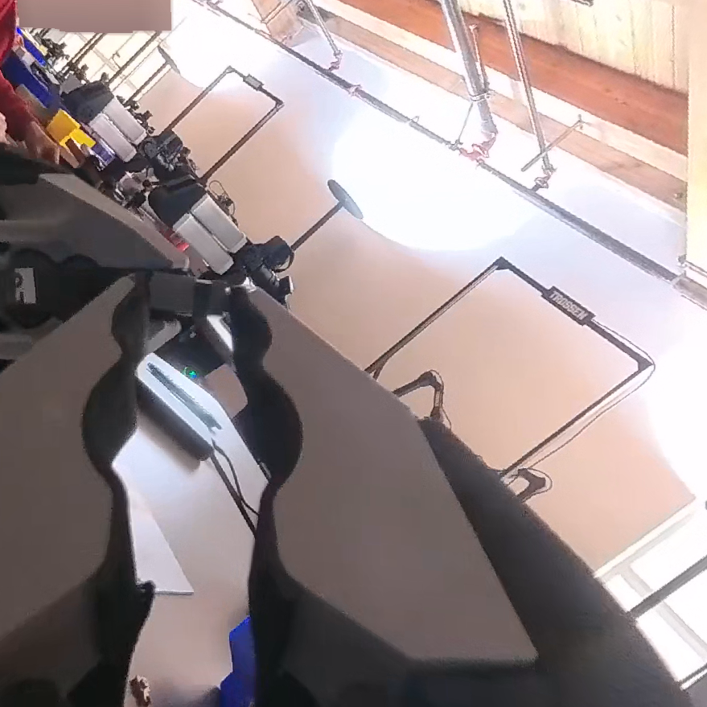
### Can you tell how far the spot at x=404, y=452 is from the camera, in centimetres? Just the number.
9

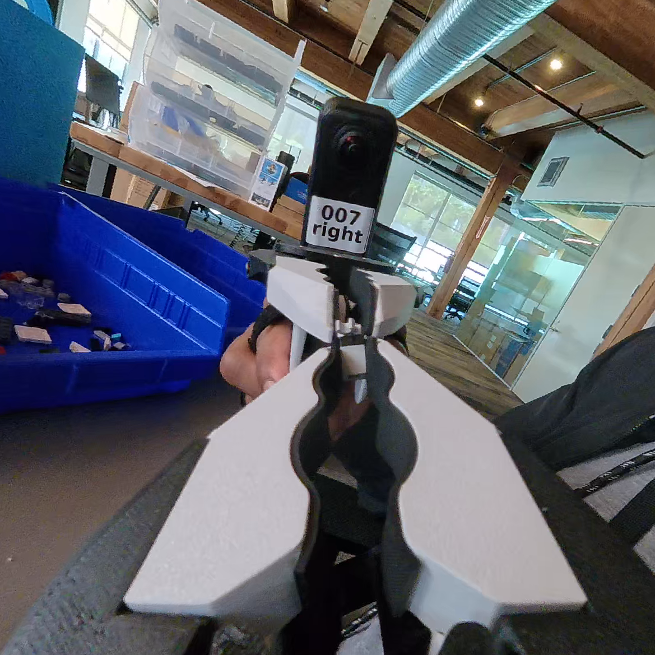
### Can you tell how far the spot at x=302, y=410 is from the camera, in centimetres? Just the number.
10

